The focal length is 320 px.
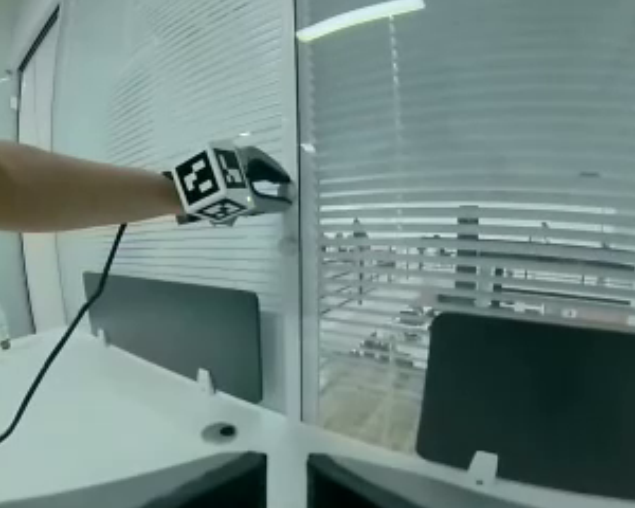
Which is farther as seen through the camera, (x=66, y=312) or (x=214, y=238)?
(x=66, y=312)

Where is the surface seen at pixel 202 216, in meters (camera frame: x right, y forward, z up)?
(-0.146, 0.394, 0.050)

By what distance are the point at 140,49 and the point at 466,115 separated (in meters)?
0.868

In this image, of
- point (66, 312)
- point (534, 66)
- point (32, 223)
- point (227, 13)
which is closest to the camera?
point (32, 223)

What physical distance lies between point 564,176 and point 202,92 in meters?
0.686

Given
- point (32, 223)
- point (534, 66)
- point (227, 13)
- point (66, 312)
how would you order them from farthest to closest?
point (66, 312) → point (227, 13) → point (534, 66) → point (32, 223)

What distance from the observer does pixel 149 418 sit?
0.525 m

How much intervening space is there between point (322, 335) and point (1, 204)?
1.612ft

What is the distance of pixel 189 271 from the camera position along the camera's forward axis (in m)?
0.700

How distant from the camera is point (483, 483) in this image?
14.43 inches

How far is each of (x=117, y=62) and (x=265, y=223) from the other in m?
0.788

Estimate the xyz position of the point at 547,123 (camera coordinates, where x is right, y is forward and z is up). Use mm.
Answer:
(307, 379, 179)

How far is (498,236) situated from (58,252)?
4.997 ft

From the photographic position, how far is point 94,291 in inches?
35.48

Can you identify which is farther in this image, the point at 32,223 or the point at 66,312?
the point at 66,312

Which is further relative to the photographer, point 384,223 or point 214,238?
point 214,238

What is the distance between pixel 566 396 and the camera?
339 mm

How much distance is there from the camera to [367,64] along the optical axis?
495 mm

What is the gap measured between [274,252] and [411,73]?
0.376 m

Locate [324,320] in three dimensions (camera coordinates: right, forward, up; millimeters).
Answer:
(14, 543, -114)

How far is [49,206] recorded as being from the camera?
0.275 metres

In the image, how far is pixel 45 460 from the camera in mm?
359

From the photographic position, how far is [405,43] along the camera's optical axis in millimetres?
462
